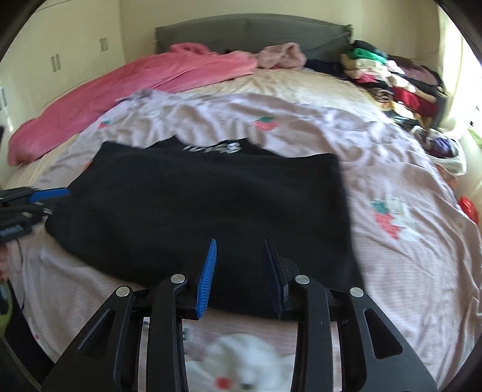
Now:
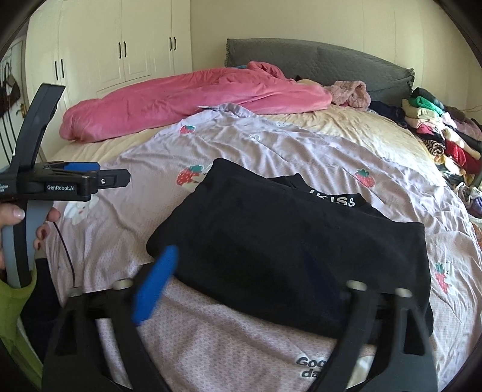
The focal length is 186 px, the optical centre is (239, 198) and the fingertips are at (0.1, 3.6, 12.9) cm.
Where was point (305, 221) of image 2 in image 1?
[162, 177]
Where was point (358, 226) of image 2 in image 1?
[232, 170]
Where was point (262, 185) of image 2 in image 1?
[130, 154]
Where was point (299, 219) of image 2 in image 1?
[157, 176]
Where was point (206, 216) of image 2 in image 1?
[83, 192]
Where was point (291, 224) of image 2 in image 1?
[146, 182]
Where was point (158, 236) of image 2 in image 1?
[52, 218]
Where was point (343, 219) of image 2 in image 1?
[213, 167]
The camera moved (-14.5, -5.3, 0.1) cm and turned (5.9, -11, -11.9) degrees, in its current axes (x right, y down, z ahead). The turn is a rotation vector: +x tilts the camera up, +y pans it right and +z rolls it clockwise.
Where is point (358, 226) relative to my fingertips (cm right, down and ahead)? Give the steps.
In image 1: (232, 170)
Lens distortion: too large to triangulate
Depth ≈ 24.1 cm
Right of the camera ≈ 18.3 cm
Down from the camera ≈ 4.3 cm
Offset = (right, down, depth) − fingertips = (18.3, 4.3, 24.1) − (0.1, 3.6, 12.9) = (18.2, 0.7, 11.2) cm
Between the fingers? no
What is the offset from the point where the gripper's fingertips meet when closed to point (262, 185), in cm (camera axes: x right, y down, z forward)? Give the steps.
In image 1: (130, 154)
Lens distortion: too large to triangulate
Depth ≈ 29.9 cm
Right of the camera = (x − centre x) × depth ÷ focal length = (262 − 239) × 29.9 ÷ 186 = 3.7 cm
Down from the camera = (y − centre y) × depth ÷ focal length = (185 − 198) × 29.9 ÷ 186 = -2.1 cm
Offset = (right, down, depth) − fingertips = (3.7, -2.1, 29.9) − (0.1, 3.6, 12.9) = (3.6, -5.7, 17.0) cm
Between the fingers? no
